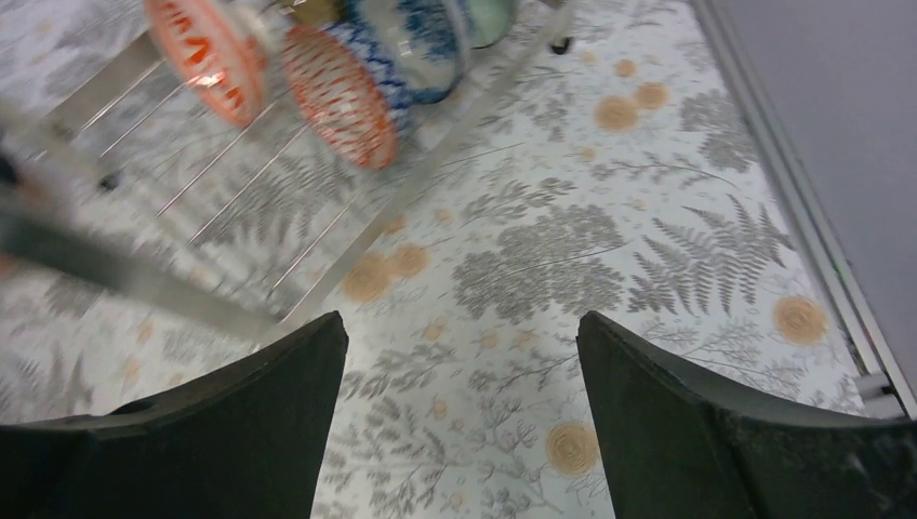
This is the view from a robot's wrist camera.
Horizontal alignment with the blue floral bowl at (415, 26) requires moving which way, left or right?
left
Would moving the gripper 70cm in its pointing direction leave it still before the blue floral bowl at (415, 26)? True or false?
false
